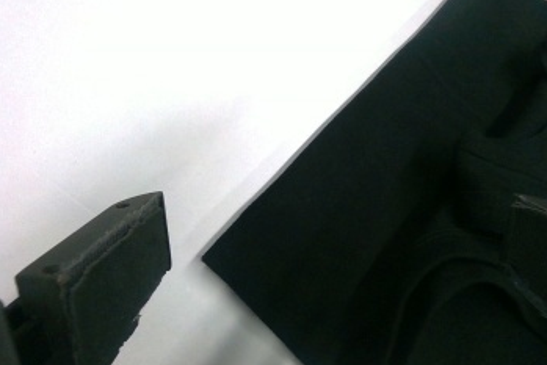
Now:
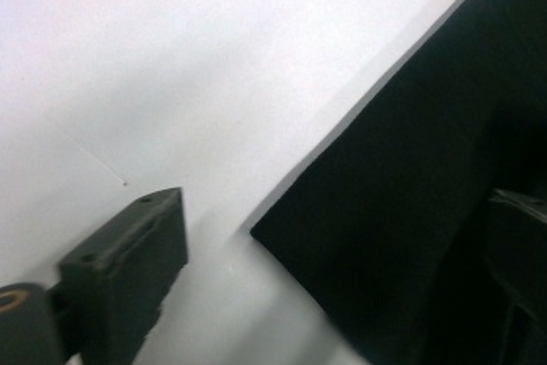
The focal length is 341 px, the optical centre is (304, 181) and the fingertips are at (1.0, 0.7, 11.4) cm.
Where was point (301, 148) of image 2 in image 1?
[248, 190]
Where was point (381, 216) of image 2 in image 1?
[310, 243]
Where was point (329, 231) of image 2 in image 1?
[267, 256]
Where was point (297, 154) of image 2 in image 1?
[244, 195]
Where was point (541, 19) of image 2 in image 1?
[464, 67]
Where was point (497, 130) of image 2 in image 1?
[419, 165]
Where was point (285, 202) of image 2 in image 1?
[231, 234]
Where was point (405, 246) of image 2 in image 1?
[331, 266]
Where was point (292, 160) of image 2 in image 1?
[240, 201]
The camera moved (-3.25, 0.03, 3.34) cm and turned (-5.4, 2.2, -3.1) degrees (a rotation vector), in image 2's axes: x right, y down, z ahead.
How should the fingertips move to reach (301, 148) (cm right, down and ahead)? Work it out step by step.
Same point in image 1: (248, 190)
Lens distortion: small
Without the rotation = (248, 190) rotated by (5.4, -2.2, 3.1) degrees = (235, 154)
Disparity in x = 235 - 301 = -66 px
Pixels from centre = 235 - 304 = -69 px
Depth = (focal length * move right - pixels from centre * move ahead) / disparity = (341 * (-3.25) - (-69) * 3.34) / (-66) = (-1108.25 - (-230.46)) / (-66) = -877.79 / (-66) = 13.3 cm
Right of the camera = (x - centre x) * depth / focal length = (301 - 304) * 13.3 / 341 = -0.1 cm
Down from the camera = (y - centre y) * depth / focal length = (148 - 181) * 13.3 / 341 = -1.3 cm
From the fingertips = (right, down, depth) - fingertips = (-0.1, -1.3, 13.3) - (1.0, 0.7, 11.4) = (-1.1, -2.0, 1.9) cm
Would the fingertips close on that exact spot? no
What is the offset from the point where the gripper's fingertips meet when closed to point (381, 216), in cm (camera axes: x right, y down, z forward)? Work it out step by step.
Same point in image 1: (310, 243)
Lens distortion: small
Without the rotation = (310, 243) rotated by (5.4, -2.2, 3.1) degrees = (294, 210)
Disparity in x = 294 - 381 = -87 px
Pixels from centre = 294 - 304 = -10 px
Depth = (focal length * move right - pixels from centre * move ahead) / disparity = (341 * (-3.25) - (-10) * 3.34) / (-87) = (-1108.25 - (-33.4)) / (-87) = -1074.85 / (-87) = 12.4 cm
Right of the camera = (x - centre x) * depth / focal length = (381 - 304) * 12.4 / 341 = 2.8 cm
Down from the camera = (y - centre y) * depth / focal length = (216 - 181) * 12.4 / 341 = 1.3 cm
From the fingertips = (right, down, depth) - fingertips = (2.8, 1.3, 12.4) - (1.0, 0.7, 11.4) = (1.8, 0.6, 1.0) cm
Would the fingertips close on that exact spot? maybe
